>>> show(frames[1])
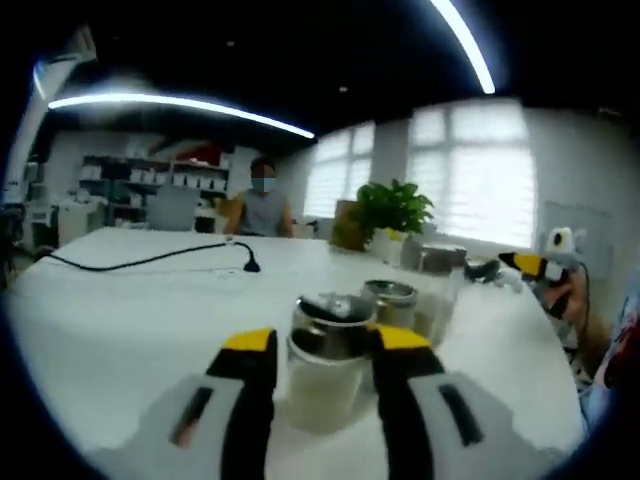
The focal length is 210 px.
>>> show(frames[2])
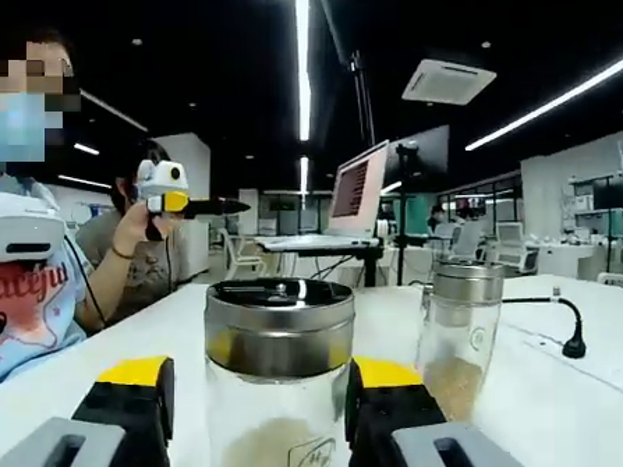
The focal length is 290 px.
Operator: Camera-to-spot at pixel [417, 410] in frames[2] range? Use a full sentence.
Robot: Looking through the camera, the spot at pixel [417, 410] in frames[2] is about 7.0 centimetres away.
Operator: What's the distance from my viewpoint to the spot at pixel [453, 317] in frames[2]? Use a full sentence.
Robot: The scene depth at the spot at pixel [453, 317] in frames[2] is 17.4 centimetres.
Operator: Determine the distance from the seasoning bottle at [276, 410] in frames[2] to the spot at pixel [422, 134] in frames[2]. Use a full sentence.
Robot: From the seasoning bottle at [276, 410] in frames[2] to the spot at pixel [422, 134] in frames[2] it is 211.7 centimetres.
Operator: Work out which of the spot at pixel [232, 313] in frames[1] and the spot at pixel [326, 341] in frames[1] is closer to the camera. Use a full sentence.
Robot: In the comparison between the spot at pixel [232, 313] in frames[1] and the spot at pixel [326, 341] in frames[1], the closer to the camera is the spot at pixel [326, 341] in frames[1].
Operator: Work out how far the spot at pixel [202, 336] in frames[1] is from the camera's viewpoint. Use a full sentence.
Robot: Along the camera's viewing axis, the spot at pixel [202, 336] in frames[1] is 16.9 centimetres out.
